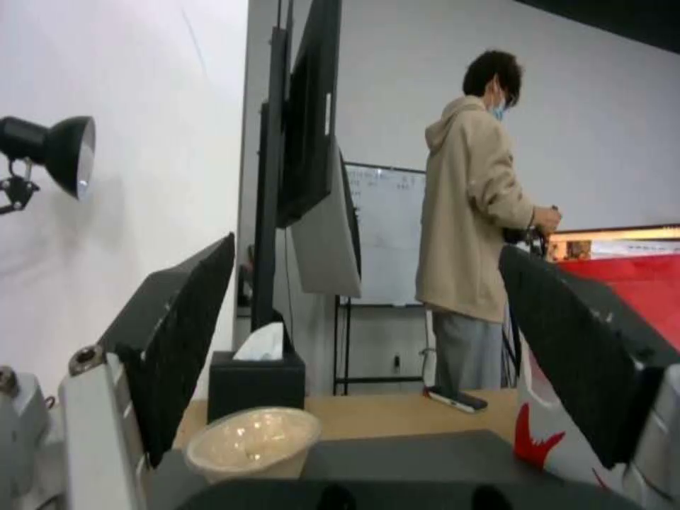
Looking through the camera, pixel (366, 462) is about 0.6 m away.
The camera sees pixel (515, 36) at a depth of 3.7 m.
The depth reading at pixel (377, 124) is 3.3 m.
